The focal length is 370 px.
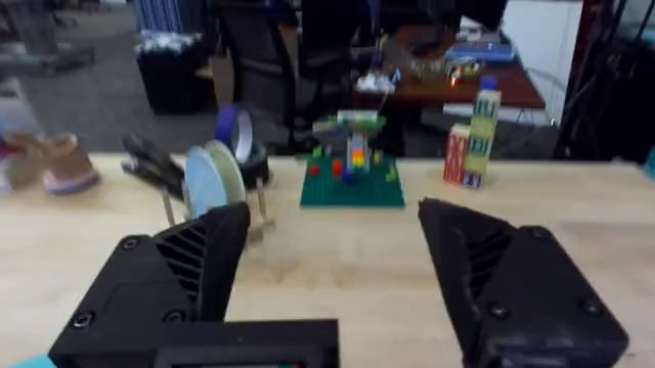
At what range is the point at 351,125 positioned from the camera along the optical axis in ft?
1.951

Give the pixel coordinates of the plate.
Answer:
[203,179]

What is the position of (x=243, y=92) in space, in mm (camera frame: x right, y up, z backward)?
(-504, 490, -2124)

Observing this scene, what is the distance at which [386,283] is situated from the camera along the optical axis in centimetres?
43.5

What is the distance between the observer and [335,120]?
0.613 m

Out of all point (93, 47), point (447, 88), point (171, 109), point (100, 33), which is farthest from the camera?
point (100, 33)

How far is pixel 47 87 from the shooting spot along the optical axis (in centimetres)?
413.2

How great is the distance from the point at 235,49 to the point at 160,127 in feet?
4.805

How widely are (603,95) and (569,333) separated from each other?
7.686 feet

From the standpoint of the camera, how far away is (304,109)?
2049 millimetres

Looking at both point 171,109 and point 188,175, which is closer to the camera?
point 188,175

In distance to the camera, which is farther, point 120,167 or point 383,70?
point 383,70

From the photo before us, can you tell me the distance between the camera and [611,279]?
0.435 m

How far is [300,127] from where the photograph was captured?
6.788 ft

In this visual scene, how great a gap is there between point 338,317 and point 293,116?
1.690 m

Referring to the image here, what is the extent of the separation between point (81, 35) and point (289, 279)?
6.680 meters

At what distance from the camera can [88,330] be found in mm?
101

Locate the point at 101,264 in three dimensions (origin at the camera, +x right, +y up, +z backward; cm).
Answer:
(-28.8, -10.7, -46.7)
